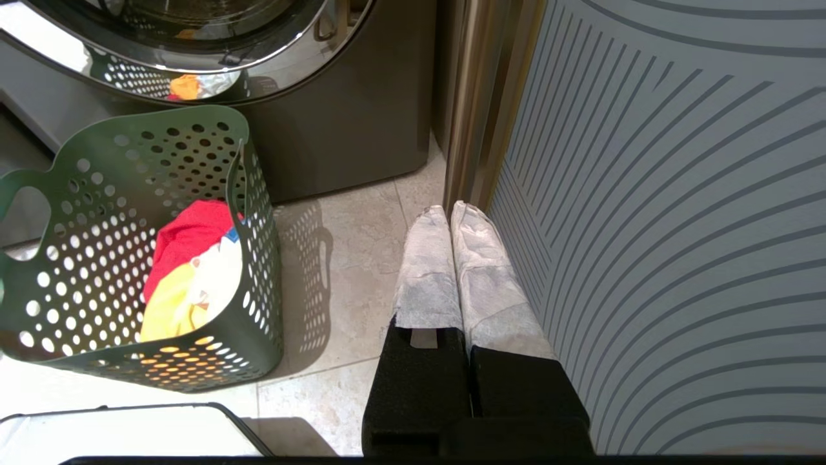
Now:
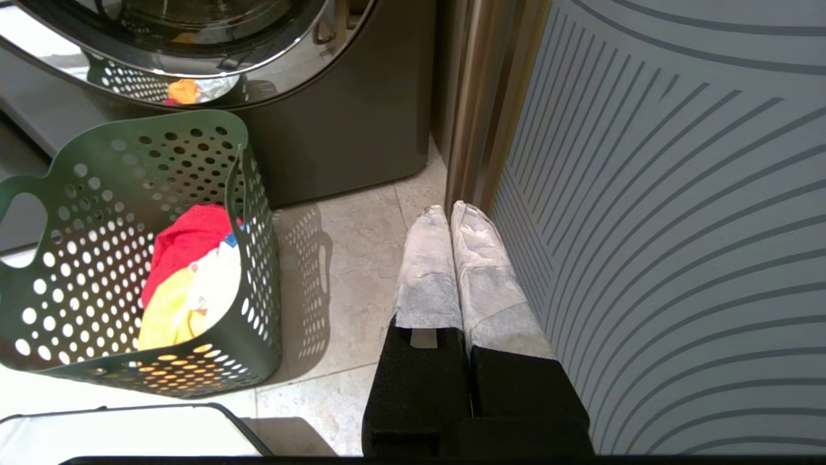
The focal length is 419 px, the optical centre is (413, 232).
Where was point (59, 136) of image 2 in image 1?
[61, 131]
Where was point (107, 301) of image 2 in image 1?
[109, 295]
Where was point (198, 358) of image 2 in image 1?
[200, 350]
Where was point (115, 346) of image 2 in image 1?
[117, 340]
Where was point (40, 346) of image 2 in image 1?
[44, 338]
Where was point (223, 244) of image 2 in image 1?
[225, 239]
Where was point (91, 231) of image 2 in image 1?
[94, 226]
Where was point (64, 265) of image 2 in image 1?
[68, 258]
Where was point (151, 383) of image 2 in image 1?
[153, 376]
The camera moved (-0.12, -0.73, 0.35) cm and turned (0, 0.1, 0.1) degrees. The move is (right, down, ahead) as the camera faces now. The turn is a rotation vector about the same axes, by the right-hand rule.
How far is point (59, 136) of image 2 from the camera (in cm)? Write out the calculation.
Same point in image 1: (61, 131)
Lens distortion: small
Corrected for the turn = (61, 131) rotated by (0, -0.1, -0.1) degrees = (60, 131)
Shift in y = 131 - 136 = -5 px, too small to triangulate
Estimated depth ≈ 65.4 cm
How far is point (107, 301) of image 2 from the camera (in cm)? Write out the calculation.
Same point in image 1: (109, 295)
Lens distortion: small
Corrected for the turn = (109, 295) rotated by (0, -0.1, -0.1) degrees = (108, 296)
Shift in y = 296 - 301 = -5 px, too small to triangulate
Estimated depth ≈ 63.3 cm
